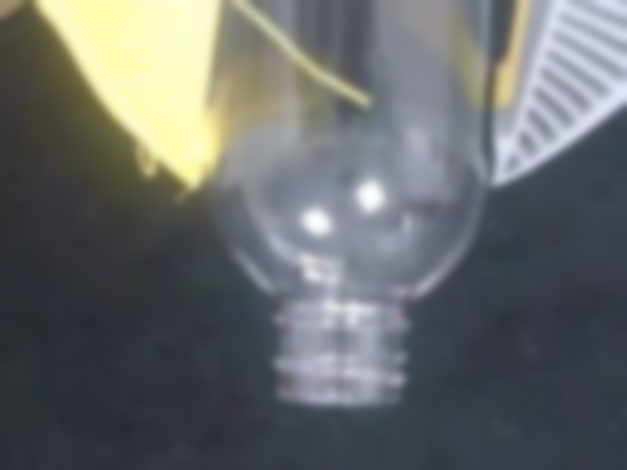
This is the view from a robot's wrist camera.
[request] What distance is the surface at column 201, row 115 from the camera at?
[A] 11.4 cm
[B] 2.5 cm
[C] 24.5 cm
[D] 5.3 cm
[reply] A
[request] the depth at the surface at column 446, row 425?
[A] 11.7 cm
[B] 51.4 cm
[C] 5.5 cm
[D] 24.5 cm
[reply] D
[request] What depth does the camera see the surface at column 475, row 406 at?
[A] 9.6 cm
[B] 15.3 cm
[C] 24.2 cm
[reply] C
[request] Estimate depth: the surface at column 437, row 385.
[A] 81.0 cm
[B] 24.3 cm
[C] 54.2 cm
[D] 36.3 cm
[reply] B
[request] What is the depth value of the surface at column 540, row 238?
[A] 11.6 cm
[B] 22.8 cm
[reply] B
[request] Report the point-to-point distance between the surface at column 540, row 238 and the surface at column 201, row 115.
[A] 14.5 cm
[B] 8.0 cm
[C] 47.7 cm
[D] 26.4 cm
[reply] A
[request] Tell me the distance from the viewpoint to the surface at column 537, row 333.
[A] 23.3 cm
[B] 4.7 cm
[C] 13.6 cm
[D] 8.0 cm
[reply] A
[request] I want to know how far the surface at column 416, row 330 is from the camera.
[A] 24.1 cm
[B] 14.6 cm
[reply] A
